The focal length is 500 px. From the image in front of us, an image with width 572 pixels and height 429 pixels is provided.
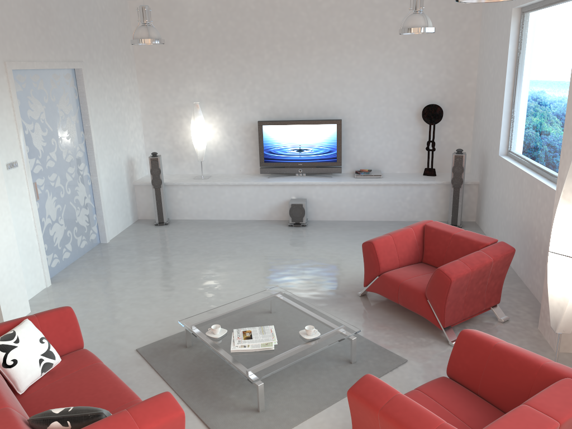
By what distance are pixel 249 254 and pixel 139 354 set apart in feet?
8.23

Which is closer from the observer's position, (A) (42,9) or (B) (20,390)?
(B) (20,390)

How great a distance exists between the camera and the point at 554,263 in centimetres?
362

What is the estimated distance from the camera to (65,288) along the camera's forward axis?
5.81 metres

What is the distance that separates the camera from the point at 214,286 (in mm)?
5736

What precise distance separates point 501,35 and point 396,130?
7.01ft

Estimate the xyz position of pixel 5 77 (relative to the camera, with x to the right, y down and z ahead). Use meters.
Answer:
(-2.91, -1.43, 5.15)

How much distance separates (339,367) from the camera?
162 inches

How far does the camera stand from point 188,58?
26.7 feet

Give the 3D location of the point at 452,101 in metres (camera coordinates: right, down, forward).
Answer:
(2.63, -1.79, 7.82)

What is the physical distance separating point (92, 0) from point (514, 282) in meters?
6.57

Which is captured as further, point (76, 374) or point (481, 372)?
point (76, 374)

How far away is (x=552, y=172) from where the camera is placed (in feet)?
16.8

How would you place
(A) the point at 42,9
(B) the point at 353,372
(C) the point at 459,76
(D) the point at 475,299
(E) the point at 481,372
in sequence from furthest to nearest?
(C) the point at 459,76, (A) the point at 42,9, (D) the point at 475,299, (B) the point at 353,372, (E) the point at 481,372

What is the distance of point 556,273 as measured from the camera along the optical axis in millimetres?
3633

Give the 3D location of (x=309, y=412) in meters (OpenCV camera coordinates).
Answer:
(0.17, 1.44, 3.59)

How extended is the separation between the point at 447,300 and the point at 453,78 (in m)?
4.61

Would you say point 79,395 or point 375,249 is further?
point 375,249

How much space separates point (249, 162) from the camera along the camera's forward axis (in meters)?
8.51

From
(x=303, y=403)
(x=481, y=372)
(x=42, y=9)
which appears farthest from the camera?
(x=42, y=9)

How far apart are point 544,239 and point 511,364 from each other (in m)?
2.44

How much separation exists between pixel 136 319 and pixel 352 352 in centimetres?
226

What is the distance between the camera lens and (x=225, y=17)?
25.8ft
